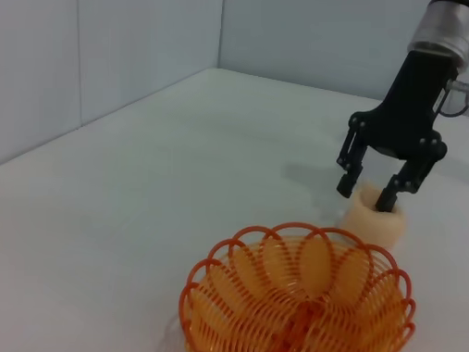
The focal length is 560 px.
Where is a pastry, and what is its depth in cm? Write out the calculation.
Location: (376, 224)
Opposite edges: (350, 204), (404, 232)
Size in the image = sqrt((404 - 350)^2 + (232 - 204)^2) = 61 px
Real size: about 4.6 cm
Distance from the camera = focal length * real size / size in the image = 560 * 4.6 / 61 = 42.2 cm
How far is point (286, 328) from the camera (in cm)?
34.3
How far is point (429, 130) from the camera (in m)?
0.432
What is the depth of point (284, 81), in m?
0.922
